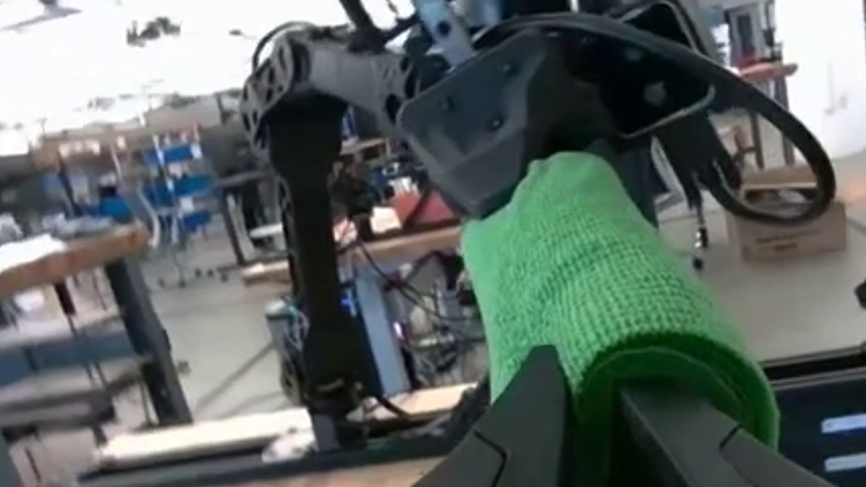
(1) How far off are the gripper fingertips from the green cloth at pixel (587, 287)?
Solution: Something like 1.6 cm.
